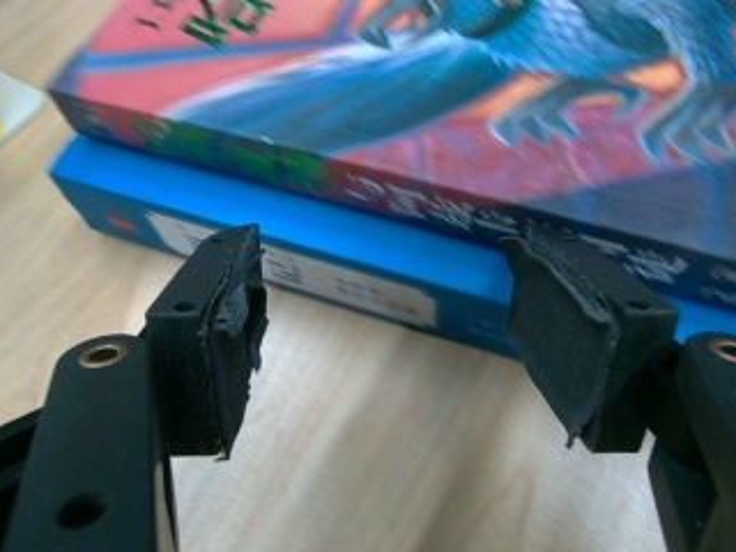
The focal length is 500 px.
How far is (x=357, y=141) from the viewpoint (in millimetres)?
110

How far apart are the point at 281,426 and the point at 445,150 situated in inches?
3.12

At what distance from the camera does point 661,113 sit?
10.2 cm

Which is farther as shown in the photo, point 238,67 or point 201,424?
point 238,67

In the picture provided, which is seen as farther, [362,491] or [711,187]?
[362,491]

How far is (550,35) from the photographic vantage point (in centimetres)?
11.8

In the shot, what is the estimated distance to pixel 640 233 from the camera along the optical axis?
0.297 feet

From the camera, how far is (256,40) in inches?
5.19

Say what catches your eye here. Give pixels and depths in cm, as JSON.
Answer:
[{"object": "blue book", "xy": [330, 261], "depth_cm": 12.2}]

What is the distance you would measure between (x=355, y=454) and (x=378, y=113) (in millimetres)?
82

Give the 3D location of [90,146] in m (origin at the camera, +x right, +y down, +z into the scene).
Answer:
(-0.083, -0.039, 0.146)

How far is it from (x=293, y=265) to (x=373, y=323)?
0.028m

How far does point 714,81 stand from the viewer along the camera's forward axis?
0.105m

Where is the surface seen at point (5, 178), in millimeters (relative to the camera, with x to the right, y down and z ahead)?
(-141, -38, 190)

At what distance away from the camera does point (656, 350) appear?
0.219 feet

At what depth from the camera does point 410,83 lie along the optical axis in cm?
11.7

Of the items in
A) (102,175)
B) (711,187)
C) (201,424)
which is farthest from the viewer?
(102,175)

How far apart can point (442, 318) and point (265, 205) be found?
5.3 centimetres
